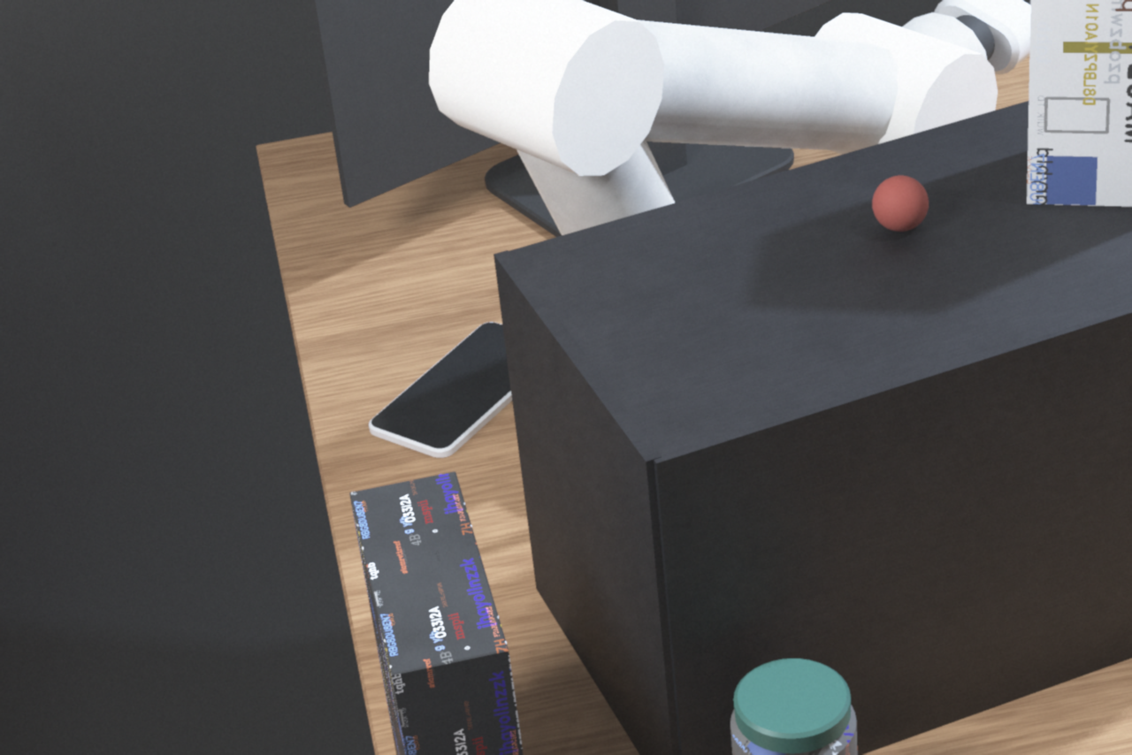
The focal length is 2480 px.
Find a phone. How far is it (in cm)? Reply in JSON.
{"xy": [450, 397], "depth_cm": 180.8}
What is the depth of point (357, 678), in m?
2.76
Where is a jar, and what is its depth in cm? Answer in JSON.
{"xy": [793, 711], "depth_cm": 134.0}
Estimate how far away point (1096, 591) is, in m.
1.49
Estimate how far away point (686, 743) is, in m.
1.42
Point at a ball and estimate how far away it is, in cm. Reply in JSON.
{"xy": [900, 203], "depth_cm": 144.3}
